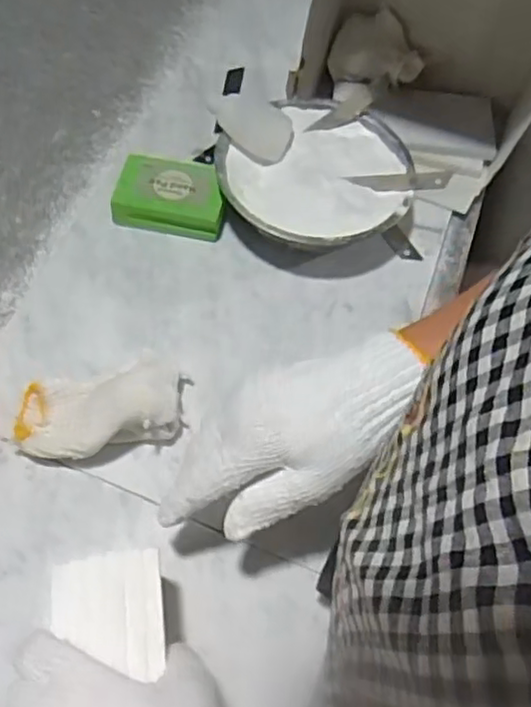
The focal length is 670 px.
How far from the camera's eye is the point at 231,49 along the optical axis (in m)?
0.738

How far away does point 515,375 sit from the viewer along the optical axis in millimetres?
224

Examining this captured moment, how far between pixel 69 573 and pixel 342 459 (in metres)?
0.162

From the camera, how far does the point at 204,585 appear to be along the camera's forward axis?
446 mm

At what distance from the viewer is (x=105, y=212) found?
1.960ft

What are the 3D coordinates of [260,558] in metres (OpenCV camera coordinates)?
(-0.007, 0.136, 0.453)

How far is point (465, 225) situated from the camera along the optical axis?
25.61 inches

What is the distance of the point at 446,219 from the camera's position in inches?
25.20

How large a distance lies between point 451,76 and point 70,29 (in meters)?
0.421

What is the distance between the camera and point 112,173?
623 millimetres

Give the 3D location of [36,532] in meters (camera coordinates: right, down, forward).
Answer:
(-0.159, 0.122, 0.446)

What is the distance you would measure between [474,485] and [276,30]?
688 millimetres

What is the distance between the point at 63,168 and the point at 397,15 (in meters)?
0.348

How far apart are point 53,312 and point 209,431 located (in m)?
0.204

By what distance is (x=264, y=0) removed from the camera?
31.61 inches

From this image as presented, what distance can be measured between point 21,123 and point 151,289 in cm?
25.5

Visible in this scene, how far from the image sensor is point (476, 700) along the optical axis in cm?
19.1

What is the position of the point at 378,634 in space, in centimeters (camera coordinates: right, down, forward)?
(3.7, 9.9, 24.7)

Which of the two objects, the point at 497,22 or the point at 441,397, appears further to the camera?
the point at 497,22
